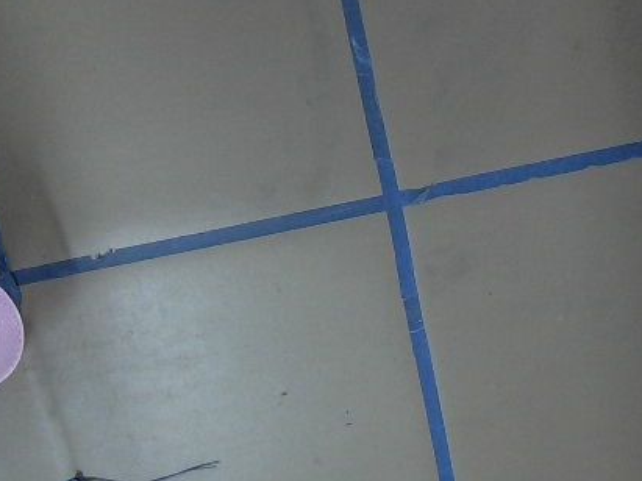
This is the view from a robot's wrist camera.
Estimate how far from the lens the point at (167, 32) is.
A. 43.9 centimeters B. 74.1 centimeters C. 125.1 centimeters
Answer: A.
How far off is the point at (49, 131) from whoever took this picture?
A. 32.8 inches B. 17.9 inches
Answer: B.
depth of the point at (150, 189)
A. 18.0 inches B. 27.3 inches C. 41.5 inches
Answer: A.
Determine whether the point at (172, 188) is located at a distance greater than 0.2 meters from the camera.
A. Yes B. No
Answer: A.
